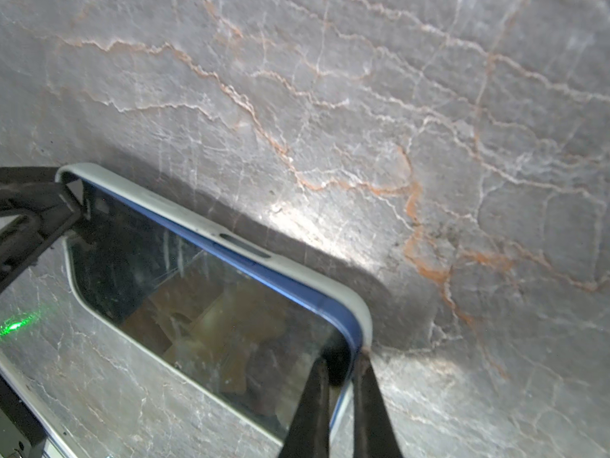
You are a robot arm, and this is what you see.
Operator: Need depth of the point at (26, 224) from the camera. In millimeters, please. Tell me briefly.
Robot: Depth: 129 mm.
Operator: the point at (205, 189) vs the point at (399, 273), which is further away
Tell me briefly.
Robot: The point at (205, 189) lies farther out.
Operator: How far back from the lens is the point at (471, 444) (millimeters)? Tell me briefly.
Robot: I'd estimate 98 mm.
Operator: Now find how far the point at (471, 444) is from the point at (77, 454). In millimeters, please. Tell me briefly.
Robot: About 308 mm, straight-line.
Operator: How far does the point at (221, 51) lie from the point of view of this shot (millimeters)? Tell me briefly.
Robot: I'd estimate 98 mm.
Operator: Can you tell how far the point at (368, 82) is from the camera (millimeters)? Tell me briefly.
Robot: Depth: 79 mm.
